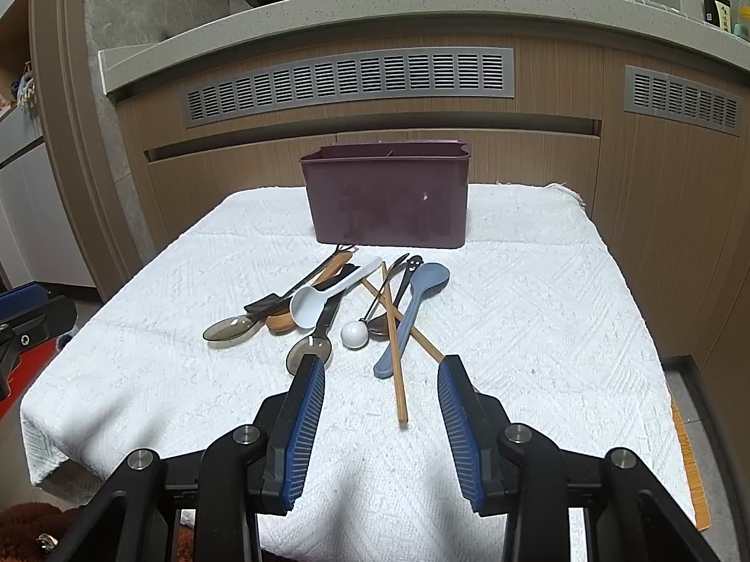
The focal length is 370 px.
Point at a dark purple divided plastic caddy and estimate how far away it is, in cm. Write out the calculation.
Position in the image: (372, 193)
Edge pixels: (307, 194), (467, 194)
Size in pixels = 467 − 307 = 160 px
True size ≈ 17.9 cm
Distance from the camera = focal length × true size / size in pixels = 370 × 17.9 / 160 = 41.4 cm
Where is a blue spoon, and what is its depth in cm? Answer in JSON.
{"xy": [432, 273], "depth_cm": 34.5}
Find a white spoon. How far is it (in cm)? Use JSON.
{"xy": [307, 303], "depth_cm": 31.9}
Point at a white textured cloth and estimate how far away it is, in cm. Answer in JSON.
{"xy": [537, 311], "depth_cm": 30.0}
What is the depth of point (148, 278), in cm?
41.0
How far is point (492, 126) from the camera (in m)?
0.533
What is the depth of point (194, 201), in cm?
69.6
